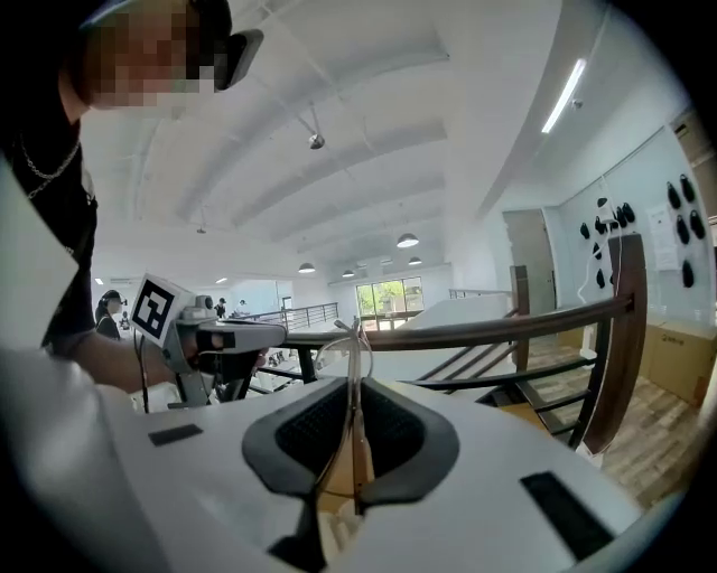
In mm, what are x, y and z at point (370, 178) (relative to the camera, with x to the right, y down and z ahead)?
(243, -2386, 3197)

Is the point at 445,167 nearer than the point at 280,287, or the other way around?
the point at 445,167

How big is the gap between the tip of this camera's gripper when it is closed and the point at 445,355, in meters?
2.070

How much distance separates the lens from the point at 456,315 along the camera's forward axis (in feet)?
5.806

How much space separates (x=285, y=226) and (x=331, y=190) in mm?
2051

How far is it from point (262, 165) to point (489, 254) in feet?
13.791

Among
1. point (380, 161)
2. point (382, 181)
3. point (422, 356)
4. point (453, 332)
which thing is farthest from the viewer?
point (382, 181)

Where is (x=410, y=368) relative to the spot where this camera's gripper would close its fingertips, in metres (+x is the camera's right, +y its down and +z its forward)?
(0.625, 0.880, 1.761)

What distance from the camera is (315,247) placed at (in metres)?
5.370

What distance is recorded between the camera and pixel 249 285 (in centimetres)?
552.3

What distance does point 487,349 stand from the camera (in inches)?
61.53

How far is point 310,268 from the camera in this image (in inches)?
185.68

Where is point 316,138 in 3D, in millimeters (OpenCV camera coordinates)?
(-433, -1566, 1357)

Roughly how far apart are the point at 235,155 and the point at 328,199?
89.37 inches

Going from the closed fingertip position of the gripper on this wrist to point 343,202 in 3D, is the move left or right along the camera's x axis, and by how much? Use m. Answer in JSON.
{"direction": "left", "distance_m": 0.380}

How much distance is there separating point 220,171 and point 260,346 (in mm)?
3521

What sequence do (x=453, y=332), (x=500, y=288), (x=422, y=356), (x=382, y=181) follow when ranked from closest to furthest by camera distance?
(x=453, y=332) → (x=422, y=356) → (x=500, y=288) → (x=382, y=181)

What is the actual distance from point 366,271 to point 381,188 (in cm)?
255.4

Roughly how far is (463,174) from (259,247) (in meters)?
5.843

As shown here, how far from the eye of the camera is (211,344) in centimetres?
15.0

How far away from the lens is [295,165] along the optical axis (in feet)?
8.399

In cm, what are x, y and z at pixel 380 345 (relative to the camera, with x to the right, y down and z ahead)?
(7.9, 20.1, 60.2)

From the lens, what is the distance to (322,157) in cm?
249.8

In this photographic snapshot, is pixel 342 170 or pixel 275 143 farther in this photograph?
pixel 342 170

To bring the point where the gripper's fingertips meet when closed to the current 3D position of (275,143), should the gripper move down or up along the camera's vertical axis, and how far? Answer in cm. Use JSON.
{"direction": "up", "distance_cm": 233.8}

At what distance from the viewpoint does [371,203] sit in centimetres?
410.9

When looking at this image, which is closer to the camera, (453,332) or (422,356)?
(453,332)
